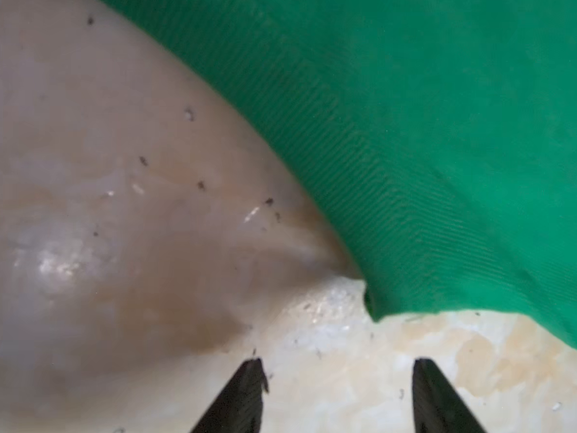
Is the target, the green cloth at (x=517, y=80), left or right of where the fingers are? right
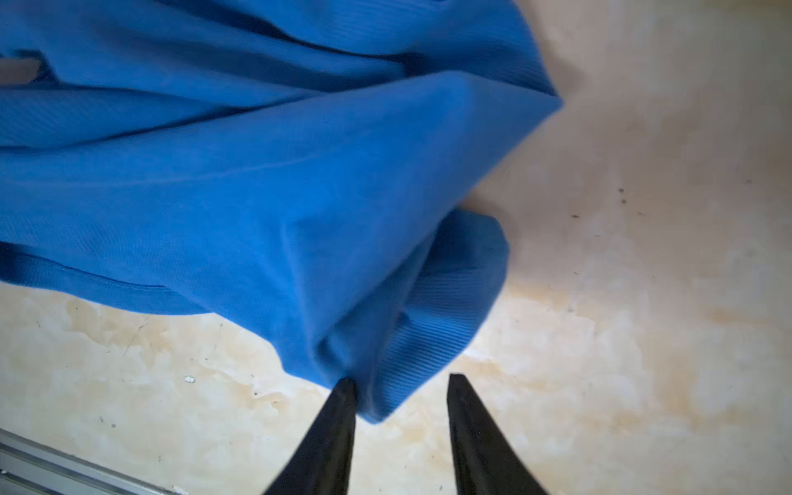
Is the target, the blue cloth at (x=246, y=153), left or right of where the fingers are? left
